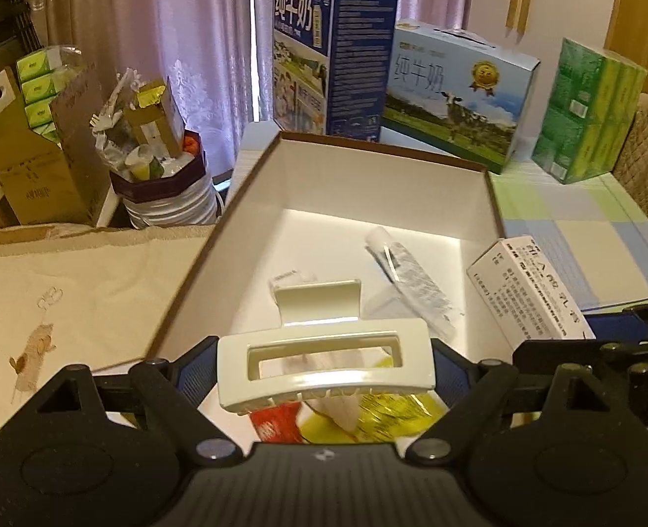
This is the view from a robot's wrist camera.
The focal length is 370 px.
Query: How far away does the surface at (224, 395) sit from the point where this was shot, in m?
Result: 0.127 m
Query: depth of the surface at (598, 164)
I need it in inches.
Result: 23.2 in
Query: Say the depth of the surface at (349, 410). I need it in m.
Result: 0.265 m
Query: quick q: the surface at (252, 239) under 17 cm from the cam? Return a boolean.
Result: false
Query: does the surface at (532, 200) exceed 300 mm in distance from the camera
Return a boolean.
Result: true
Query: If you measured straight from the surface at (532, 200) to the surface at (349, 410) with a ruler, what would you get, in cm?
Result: 47.6 cm
